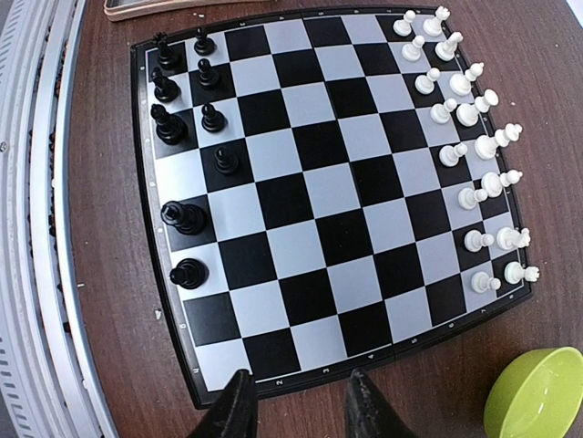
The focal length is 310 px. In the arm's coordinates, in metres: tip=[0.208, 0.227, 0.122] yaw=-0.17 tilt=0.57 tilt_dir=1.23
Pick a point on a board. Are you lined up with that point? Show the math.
Board: pixel (332, 253)
Spot straight below the gripper: (284, 326)
Offset right in the image ~ 0.032 m
Offset up in the image ~ 0.046 m
Image right, in the arm's axes = (cos(yaw), sin(yaw)) = (cos(-0.17), sin(-0.17)) = (0.986, -0.169)
Image up, in the arm's axes = (-sin(yaw), cos(yaw)) = (0.169, 0.986)
Move = offset right * image right + offset up * image up = 0.032 * (0.986, -0.169) + 0.046 * (0.169, 0.986) = (0.039, 0.040) m
Target = tip + move = (0.208, 0.227) + (0.039, 0.040) = (0.247, 0.267) m
Distance to move = sqrt(0.039**2 + 0.040**2) = 0.056 m
Lined up (within 0.02 m)? 0.056 >= 0.02, so no
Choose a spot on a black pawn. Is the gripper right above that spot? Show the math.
Black pawn: pixel (189, 274)
Spot straight below the gripper: (284, 326)
Offset right in the image ~ -0.055 m
Offset up in the image ~ 0.033 m
Image right, in the arm's axes = (cos(yaw), sin(yaw)) = (cos(-0.17), sin(-0.17)) = (0.986, -0.169)
Image up, in the arm's axes = (-sin(yaw), cos(yaw)) = (0.169, 0.986)
Move = offset right * image right + offset up * image up = -0.055 * (0.986, -0.169) + 0.033 * (0.169, 0.986) = (-0.049, 0.042) m
Target = tip + move = (0.208, 0.227) + (-0.049, 0.042) = (0.159, 0.269) m
Distance to move = sqrt((-0.049)**2 + 0.042**2) = 0.065 m
Lined up (within 0.02 m)? 0.065 >= 0.02, so no
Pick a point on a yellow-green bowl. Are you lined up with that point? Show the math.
Yellow-green bowl: pixel (535, 397)
Spot straight below the gripper: (284, 326)
Offset right in the image ~ 0.235 m
Offset up in the image ~ -0.104 m
Image right, in the arm's axes = (cos(yaw), sin(yaw)) = (cos(-0.17), sin(-0.17)) = (0.986, -0.169)
Image up, in the arm's axes = (-sin(yaw), cos(yaw)) = (0.169, 0.986)
Move = offset right * image right + offset up * image up = 0.235 * (0.986, -0.169) + (-0.104) * (0.169, 0.986) = (0.214, -0.142) m
Target = tip + move = (0.208, 0.227) + (0.214, -0.142) = (0.422, 0.085) m
Distance to move = sqrt(0.214**2 + (-0.142)**2) = 0.257 m
Lined up (within 0.02 m)? 0.257 >= 0.02, so no
